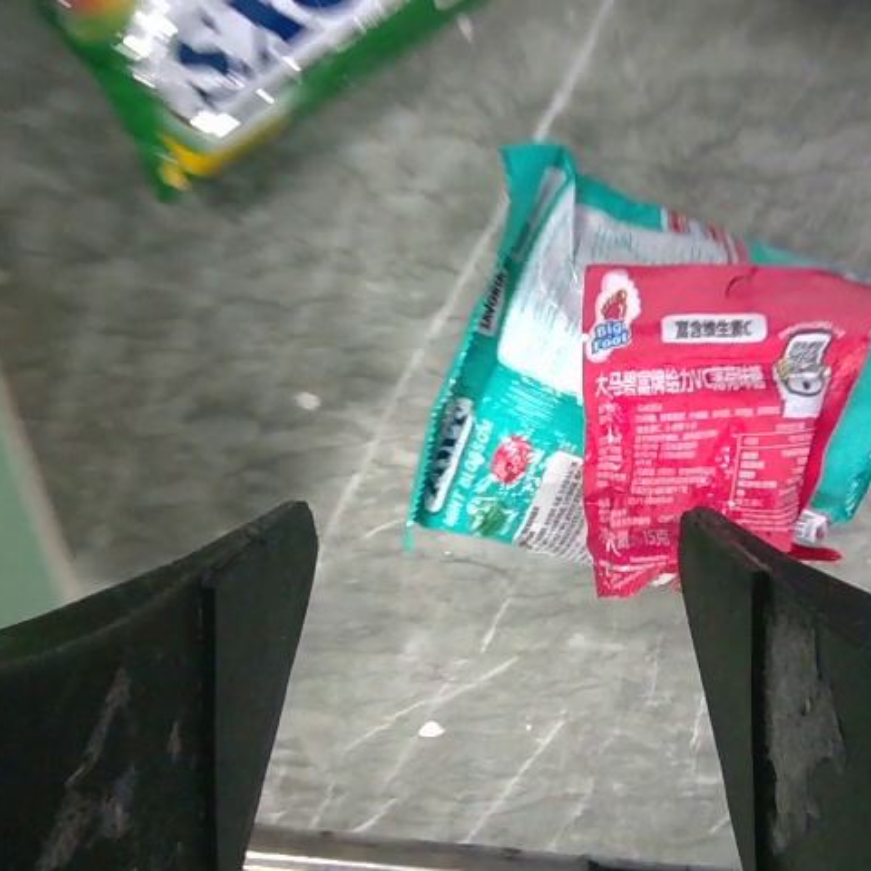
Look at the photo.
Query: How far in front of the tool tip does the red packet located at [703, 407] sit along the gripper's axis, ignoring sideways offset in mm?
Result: 51 millimeters
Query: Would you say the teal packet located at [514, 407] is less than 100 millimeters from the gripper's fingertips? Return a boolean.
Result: true
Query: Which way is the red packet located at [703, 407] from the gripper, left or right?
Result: right
